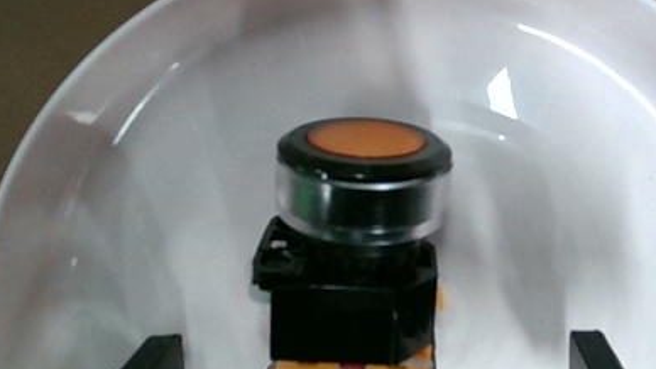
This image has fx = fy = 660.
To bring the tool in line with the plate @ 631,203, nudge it right.
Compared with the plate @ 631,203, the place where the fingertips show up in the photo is lower.
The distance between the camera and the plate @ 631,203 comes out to 15.2 cm.
